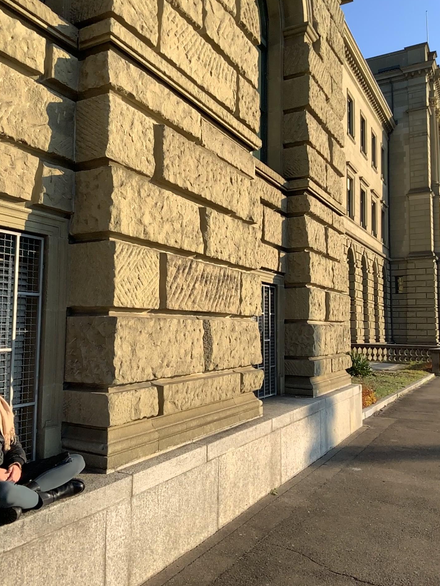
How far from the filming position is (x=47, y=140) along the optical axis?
3.26 metres

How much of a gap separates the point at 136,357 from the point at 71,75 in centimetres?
204

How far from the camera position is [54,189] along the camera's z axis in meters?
3.28

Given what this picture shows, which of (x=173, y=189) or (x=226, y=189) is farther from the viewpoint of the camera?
(x=226, y=189)

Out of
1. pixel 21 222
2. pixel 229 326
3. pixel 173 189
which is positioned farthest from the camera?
pixel 229 326

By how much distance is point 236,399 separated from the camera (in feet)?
15.5

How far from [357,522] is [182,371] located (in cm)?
199

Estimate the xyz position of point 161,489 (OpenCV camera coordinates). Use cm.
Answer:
(-40, 135, 341)

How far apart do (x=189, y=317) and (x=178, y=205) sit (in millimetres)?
917

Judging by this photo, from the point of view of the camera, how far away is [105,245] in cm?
337

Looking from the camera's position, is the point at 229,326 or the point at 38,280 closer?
the point at 38,280

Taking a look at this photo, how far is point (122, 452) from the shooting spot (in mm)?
3309

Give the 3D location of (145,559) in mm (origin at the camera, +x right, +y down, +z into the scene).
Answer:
(-486, 1743, 3247)

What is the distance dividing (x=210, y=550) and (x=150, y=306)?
6.14 feet

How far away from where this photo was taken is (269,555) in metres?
3.63

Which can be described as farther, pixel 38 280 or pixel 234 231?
pixel 234 231

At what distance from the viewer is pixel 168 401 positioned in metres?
3.77

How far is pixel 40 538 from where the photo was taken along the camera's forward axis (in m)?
2.50

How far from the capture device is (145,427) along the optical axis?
351 cm

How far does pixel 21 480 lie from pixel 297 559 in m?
2.09

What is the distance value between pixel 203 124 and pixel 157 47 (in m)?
0.85

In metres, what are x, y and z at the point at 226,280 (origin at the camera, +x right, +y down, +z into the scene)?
(0.07, -0.12, 4.71)

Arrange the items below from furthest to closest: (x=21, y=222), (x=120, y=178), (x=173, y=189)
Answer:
1. (x=173, y=189)
2. (x=120, y=178)
3. (x=21, y=222)
